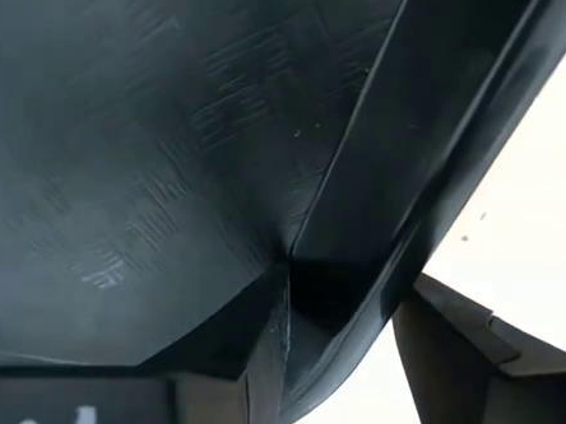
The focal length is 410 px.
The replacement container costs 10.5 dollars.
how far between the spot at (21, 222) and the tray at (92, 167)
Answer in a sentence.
Going straight from the spot at (21, 222) to the tray at (92, 167) covers 0.025 m.

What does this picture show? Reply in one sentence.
It is a close-up of a dark, scuffed, tray-like object with a raised rim, with dark gripper fingers at the bottom edge and a pale surface beyond.

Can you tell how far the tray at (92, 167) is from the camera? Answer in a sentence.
The distance from the camera to the tray at (92, 167) comes out to 0.096 m.

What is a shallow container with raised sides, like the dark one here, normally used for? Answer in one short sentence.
It is normally used for holding or carrying things.

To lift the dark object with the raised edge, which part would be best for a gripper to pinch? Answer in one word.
Rim

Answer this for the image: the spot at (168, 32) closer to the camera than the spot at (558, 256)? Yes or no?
yes

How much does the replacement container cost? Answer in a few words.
10.5 dollars

